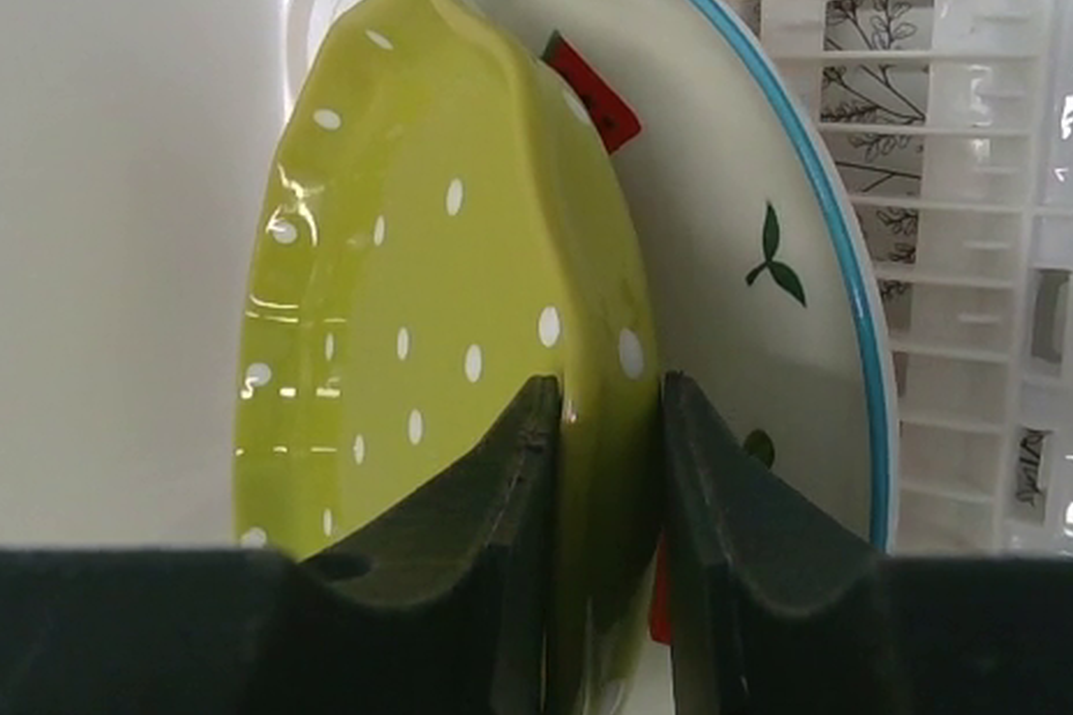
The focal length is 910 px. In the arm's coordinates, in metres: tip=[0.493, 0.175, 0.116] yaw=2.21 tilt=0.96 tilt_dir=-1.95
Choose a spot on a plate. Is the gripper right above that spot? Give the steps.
Plate: at (766, 304)
Where the gripper would land: (806, 340)
Offset right in the picture: about 0.019 m (measured parallel to the ground, though from here the point appears left of the landing spot)
Offset up in the picture: about 0.015 m
Picture right, in the arm's axes = (cos(yaw), sin(yaw)) = (cos(2.21), sin(2.21)) = (-0.597, 0.803)
Picture up, in the arm's axes = (-sin(yaw), cos(yaw)) = (-0.803, -0.597)
Move = offset right * picture right + offset up * picture up = 0.019 * (-0.597, 0.803) + 0.015 * (-0.803, -0.597) = (-0.023, 0.006) m
New position = tip + move = (0.493, 0.175) + (-0.023, 0.006) = (0.470, 0.181) m
Distance to move = sqrt((-0.023)^2 + 0.006^2) = 0.024 m
Lined up (within 0.02 m)? 0.024 >= 0.02, so no
